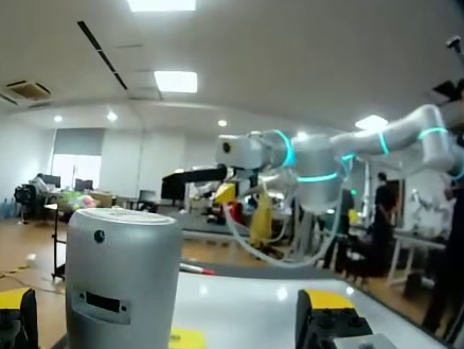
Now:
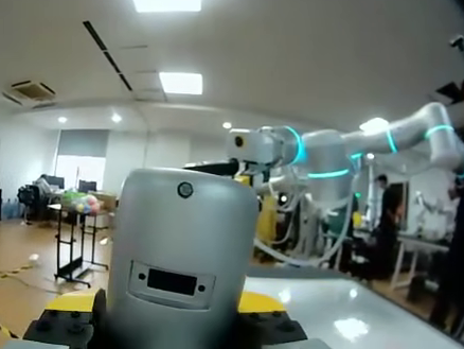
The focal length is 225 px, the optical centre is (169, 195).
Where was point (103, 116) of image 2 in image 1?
[98, 114]
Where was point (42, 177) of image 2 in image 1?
[39, 176]
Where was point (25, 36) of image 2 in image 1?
[20, 37]
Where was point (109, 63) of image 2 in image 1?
[104, 62]
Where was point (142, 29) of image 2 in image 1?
[137, 28]
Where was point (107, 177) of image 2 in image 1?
[103, 176]
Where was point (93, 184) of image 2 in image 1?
[89, 182]
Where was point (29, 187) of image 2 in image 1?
[25, 186]
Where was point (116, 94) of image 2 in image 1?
[111, 93]
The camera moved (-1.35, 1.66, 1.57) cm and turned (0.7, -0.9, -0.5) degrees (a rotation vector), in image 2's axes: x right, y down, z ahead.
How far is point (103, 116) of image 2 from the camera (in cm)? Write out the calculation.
Same point in image 1: (98, 114)
Lens distortion: too large to triangulate
Estimated depth: about 443.5 cm
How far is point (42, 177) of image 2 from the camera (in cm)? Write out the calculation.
Same point in image 1: (39, 176)
Lens distortion: too large to triangulate
Estimated depth: about 504.2 cm
